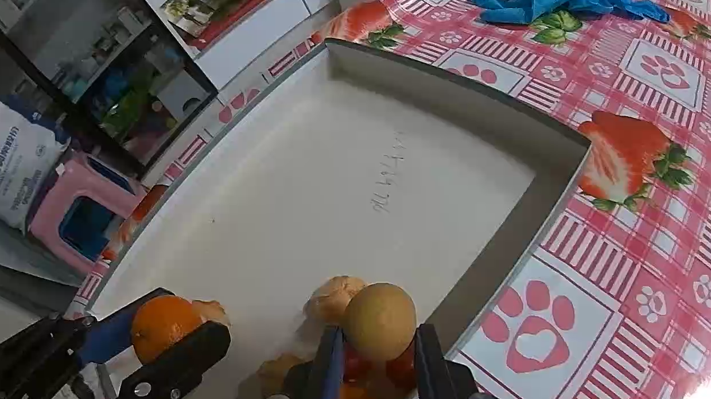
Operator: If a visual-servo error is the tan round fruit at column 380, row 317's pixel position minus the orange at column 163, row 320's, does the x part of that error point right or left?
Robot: Right.
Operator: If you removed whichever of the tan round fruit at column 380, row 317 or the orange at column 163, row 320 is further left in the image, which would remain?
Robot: The tan round fruit.
